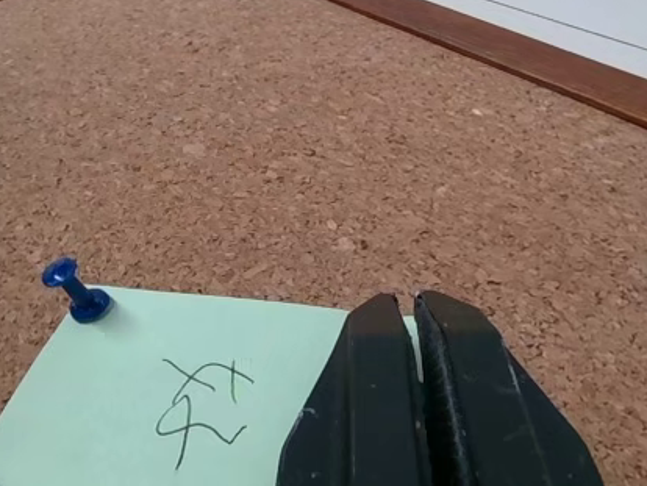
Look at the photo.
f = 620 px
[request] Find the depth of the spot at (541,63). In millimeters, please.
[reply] 172
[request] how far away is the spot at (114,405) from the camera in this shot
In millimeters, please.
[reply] 107
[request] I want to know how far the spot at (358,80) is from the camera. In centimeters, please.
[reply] 17.8
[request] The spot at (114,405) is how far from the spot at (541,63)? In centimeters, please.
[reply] 14.2
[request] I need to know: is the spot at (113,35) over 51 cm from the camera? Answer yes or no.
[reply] No
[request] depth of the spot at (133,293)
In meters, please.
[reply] 0.126
